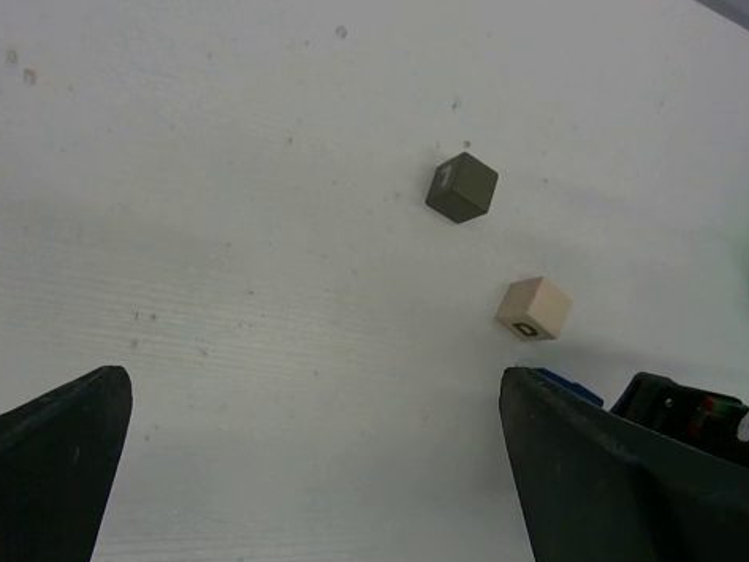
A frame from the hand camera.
**As a diptych made by cutting this image in two, which panel shows the beige cube at pixel 534,311, left or right?
A) left
B) right**
B

**Suppose you stand behind the camera facing the same way. Which shoulder, left or right, is the beige cube at pixel 534,311 closer to?
A) left
B) right**
B

**A stop to keep the dark cube at pixel 464,181 from being shoved away by the gripper should go on which side of the dark cube at pixel 464,181, right or left, in the camera's view?
A) left
B) right**
B

